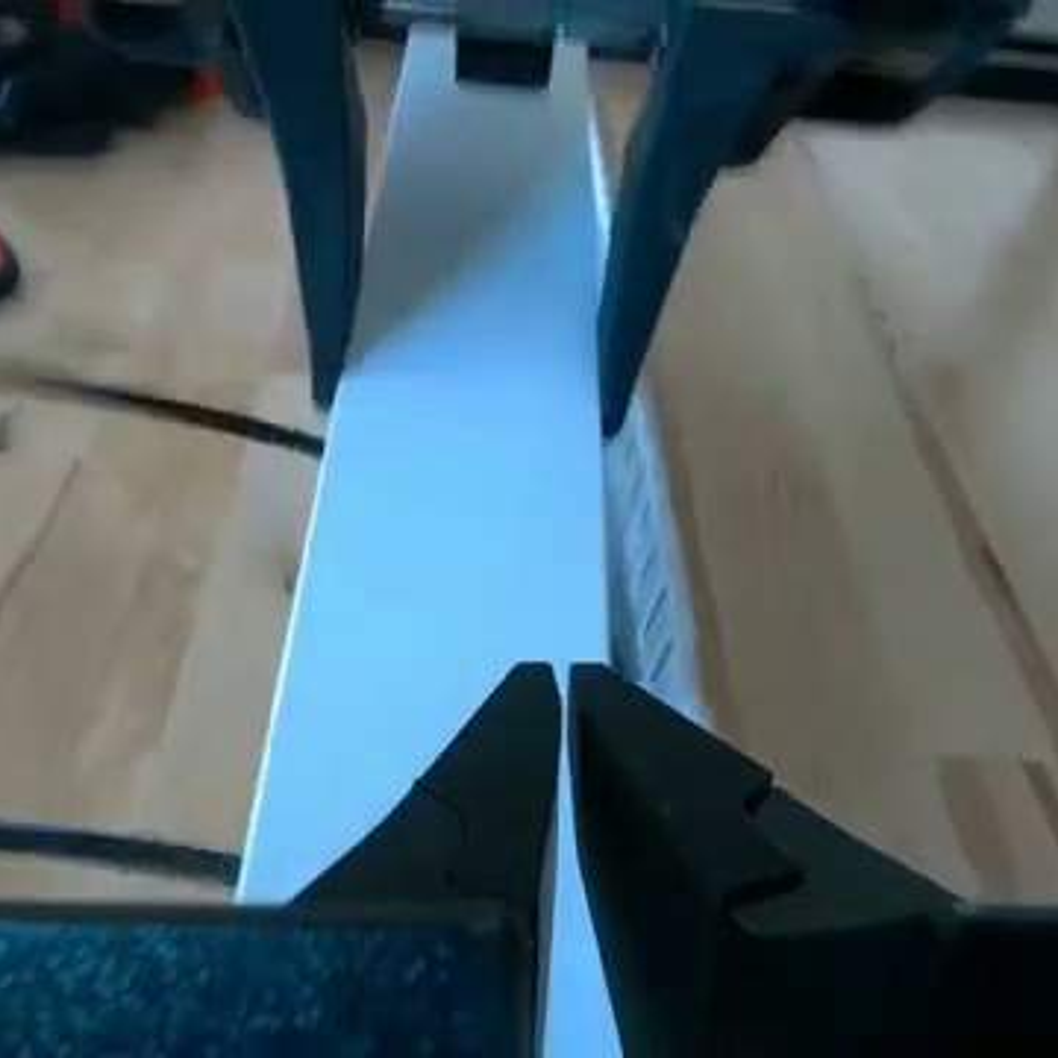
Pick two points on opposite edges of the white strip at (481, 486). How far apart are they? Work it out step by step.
Actual size ≈ 4.8 cm
Edges: (326, 456), (603, 511)
Size in the image = √((603 - 326)² + (511 - 456)²) = 282 px
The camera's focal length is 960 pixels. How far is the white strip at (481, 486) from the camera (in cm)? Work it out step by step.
Depth = focal length × actual size / size in the image = 960 × 4.8 / 282 = 16.3 cm
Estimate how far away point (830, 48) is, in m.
0.16
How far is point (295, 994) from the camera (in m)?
0.04
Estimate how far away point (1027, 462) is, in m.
0.31
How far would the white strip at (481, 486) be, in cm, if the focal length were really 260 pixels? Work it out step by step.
Depth = focal length × actual size / size in the image = 260 × 4.8 / 282 = 4.4 cm
